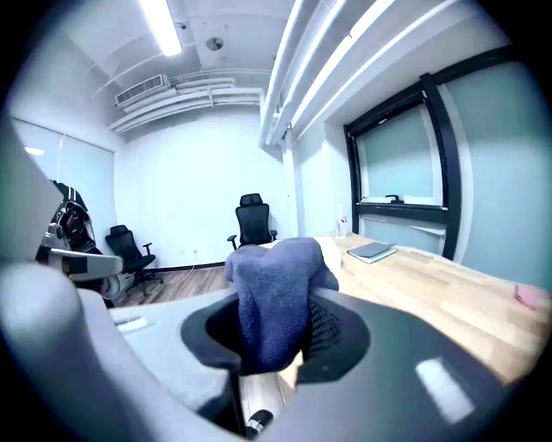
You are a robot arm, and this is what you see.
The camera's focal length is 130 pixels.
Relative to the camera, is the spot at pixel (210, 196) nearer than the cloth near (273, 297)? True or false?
false
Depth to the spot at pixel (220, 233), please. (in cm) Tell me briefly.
Close to 211.3 cm.
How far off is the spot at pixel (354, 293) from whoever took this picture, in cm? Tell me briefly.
The spot at pixel (354, 293) sits about 33.5 cm away.
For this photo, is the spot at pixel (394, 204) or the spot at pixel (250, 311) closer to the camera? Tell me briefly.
The nearer one is the spot at pixel (250, 311).
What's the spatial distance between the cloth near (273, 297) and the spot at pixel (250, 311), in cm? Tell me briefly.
My estimate is 1.7 cm.
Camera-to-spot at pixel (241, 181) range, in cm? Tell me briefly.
209.8 cm, roughly.
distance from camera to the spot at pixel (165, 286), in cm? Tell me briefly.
150.2 cm.
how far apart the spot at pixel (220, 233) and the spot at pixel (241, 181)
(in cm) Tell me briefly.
My estimate is 94.8 cm.
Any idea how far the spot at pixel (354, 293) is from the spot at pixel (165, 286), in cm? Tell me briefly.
About 239.3 cm apart.
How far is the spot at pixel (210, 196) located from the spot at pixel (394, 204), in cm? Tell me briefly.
Around 238.0 cm.
